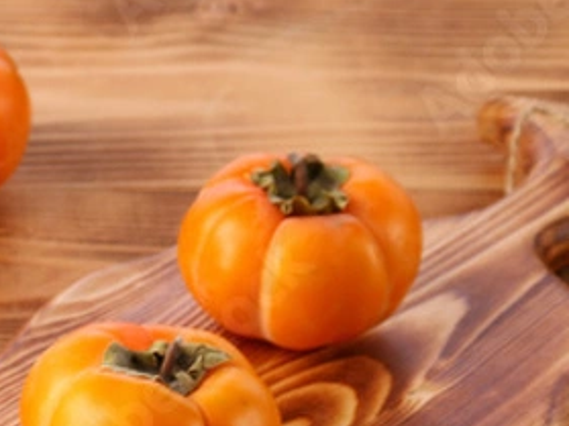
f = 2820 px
Guess how far the persimmon calyx at pixel (x=166, y=363) is from the lens. I need it in cm. Digits only.
87.2
Guess how far the spot at (x=233, y=217) is from the lens. I need it in cm. Digits only.
96.2
Guess how far the orange persimmon fruit at pixel (x=153, y=418) is from the lens. I need it in cm. Digits only.
85.3
Guess how far the spot at (x=202, y=263) is from the lens. I need it in cm. Digits only.
97.3
Guess how far the spot at (x=400, y=335) is from the lens. I need it in cm. Digits only.
100.1
Guess how far the spot at (x=41, y=162) is from the lens. I need it in cm. Digits only.
115.5
